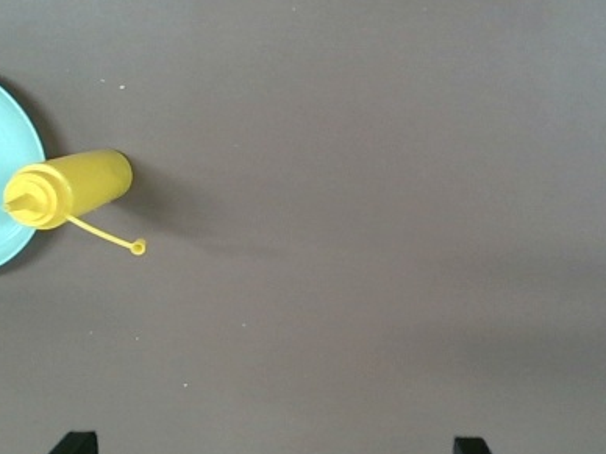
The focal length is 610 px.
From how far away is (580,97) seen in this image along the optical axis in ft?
1.742

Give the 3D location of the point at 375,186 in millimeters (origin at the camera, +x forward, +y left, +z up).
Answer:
(556, -67, 37)

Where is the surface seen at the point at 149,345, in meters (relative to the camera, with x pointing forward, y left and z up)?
(0.602, 0.152, -0.117)

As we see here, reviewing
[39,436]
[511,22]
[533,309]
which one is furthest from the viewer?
[39,436]

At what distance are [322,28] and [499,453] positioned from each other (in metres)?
0.451

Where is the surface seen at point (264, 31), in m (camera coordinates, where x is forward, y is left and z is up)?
(0.533, 0.033, 0.172)

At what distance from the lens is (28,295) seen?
0.597 metres

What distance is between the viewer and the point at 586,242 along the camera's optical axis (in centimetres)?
55.8

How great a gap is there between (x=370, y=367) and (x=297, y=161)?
21.5cm

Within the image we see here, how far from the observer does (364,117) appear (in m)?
0.543

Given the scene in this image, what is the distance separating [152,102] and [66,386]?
301mm

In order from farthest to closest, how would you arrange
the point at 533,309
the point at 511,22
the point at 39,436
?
the point at 39,436, the point at 533,309, the point at 511,22

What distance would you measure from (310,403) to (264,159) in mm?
247

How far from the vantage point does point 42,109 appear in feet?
1.827

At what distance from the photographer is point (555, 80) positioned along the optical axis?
529 mm

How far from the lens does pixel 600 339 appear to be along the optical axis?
0.577 m

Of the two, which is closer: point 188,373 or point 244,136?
point 244,136

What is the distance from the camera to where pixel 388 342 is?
58.7cm

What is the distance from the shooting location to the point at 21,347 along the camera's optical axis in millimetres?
609

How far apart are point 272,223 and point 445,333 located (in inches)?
7.81

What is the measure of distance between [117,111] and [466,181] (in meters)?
0.324

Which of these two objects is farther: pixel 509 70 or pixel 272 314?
pixel 272 314

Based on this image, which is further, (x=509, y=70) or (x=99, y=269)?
(x=99, y=269)
